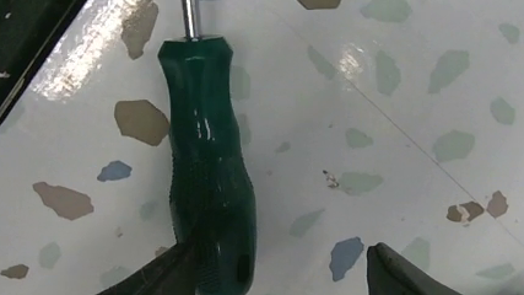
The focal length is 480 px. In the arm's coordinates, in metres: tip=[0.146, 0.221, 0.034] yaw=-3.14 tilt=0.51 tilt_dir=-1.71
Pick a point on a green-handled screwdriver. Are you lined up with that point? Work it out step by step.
Green-handled screwdriver: pixel (212, 196)
Going straight down, the gripper lands at: (273, 214)
Error right in the image: about -0.020 m
Error up in the image: about 0.017 m
Image right, in the arm's axes = (cos(yaw), sin(yaw)) = (cos(-3.14), sin(-3.14)) = (-1.000, -0.002)
Image up, in the arm's axes = (-sin(yaw), cos(yaw)) = (0.002, -1.000)
Move = error right * image right + error up * image up = -0.020 * (-1.000, -0.002) + 0.017 * (0.002, -1.000) = (0.020, -0.017) m
Target = tip + move = (0.146, 0.221) + (0.020, -0.017) = (0.166, 0.204) m
Distance to move = sqrt(0.020^2 + (-0.017)^2) = 0.026 m
Lined up (within 0.02 m)? 0.026 >= 0.02, so no
